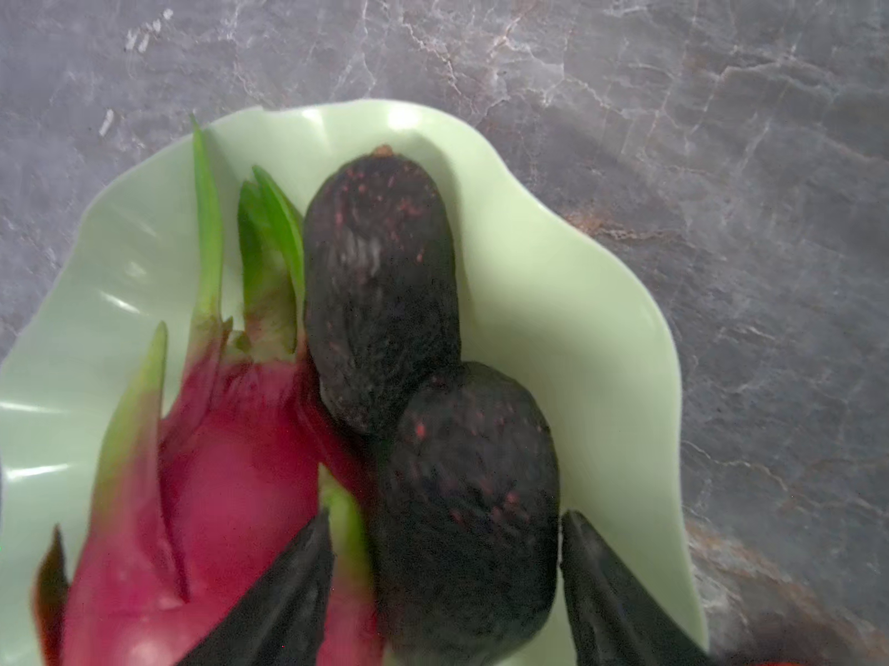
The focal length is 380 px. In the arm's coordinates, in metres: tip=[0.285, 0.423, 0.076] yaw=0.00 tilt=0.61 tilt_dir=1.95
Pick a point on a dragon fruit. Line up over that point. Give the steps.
Dragon fruit: pixel (178, 503)
Where the gripper would land: (440, 535)
Gap right in the image ≈ -0.061 m
Gap up in the image ≈ 0.009 m
Image right, in the arm's axes = (cos(yaw), sin(yaw)) = (cos(0.00), sin(0.00)) = (1.000, 0.000)
Image up, in the arm's axes = (-sin(yaw), cos(yaw)) = (0.000, 1.000)
Move = gap right · image right + gap up · image up = -0.061 · (1.000, 0.000) + 0.009 · (0.000, 1.000) = (-0.061, 0.009) m
New position = tip + move = (0.285, 0.423) + (-0.061, 0.009) = (0.224, 0.432) m
Length of the move = √((-0.061)² + 0.009²) = 0.062 m
Lined up to begin with (within 0.02 m)? 0.062 ≥ 0.02, so no
